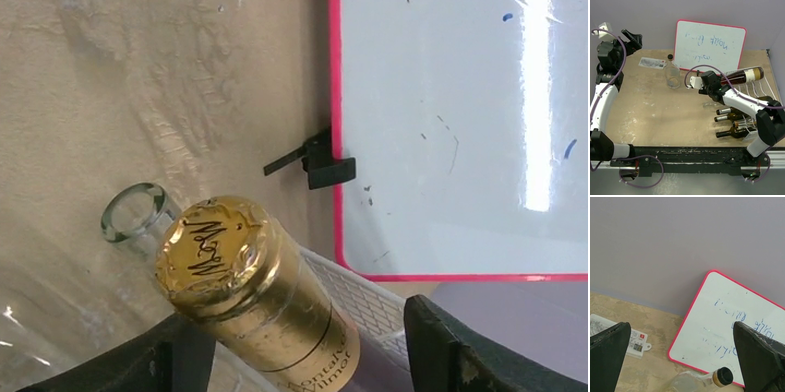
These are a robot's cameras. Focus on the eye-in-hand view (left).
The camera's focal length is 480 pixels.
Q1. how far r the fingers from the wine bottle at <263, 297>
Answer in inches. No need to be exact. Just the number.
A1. 2

